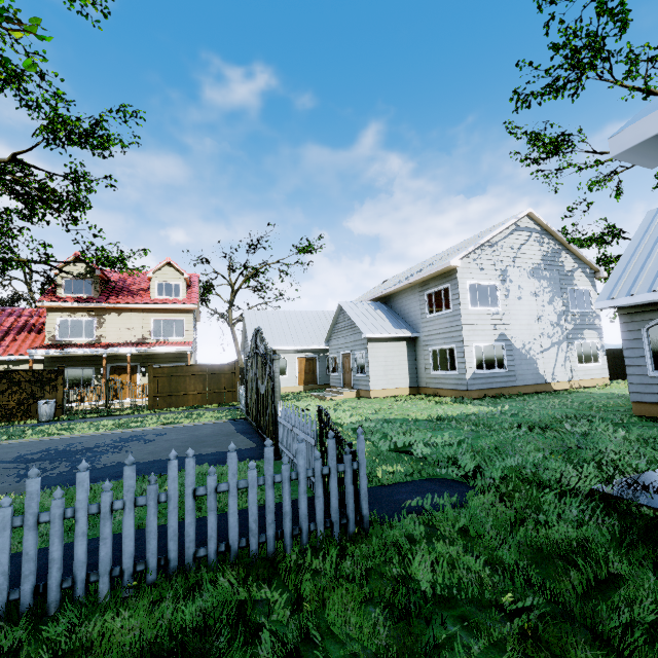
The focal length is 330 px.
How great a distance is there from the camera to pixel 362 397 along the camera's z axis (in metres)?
18.4

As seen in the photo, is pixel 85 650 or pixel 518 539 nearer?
pixel 85 650

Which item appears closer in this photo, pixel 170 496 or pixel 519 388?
pixel 170 496

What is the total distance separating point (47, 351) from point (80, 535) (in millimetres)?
19449

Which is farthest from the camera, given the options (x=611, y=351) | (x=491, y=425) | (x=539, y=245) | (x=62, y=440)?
(x=611, y=351)

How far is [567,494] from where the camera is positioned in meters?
4.42

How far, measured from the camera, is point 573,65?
1188 centimetres

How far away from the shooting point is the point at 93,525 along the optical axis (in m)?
4.43

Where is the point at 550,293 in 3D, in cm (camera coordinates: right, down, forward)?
(1187, -190, 1762)

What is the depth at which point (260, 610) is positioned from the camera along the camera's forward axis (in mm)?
2533

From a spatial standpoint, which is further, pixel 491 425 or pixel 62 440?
pixel 62 440

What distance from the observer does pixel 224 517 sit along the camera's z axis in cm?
449

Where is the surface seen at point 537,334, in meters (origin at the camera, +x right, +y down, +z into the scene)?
(10.70, 0.29, 16.91)

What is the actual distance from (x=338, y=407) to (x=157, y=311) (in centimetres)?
1424

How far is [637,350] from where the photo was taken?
9273 millimetres

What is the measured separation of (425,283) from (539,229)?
6890 mm

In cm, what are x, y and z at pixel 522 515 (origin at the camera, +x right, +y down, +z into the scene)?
(228, 219, 387)

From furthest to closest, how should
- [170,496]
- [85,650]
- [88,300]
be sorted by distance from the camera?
[88,300] → [170,496] → [85,650]

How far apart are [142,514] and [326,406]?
11.0 m

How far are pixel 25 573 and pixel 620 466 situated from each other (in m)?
7.03

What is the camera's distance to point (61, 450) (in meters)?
9.63

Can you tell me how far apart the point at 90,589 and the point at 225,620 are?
1.47 metres

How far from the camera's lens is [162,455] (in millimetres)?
8492
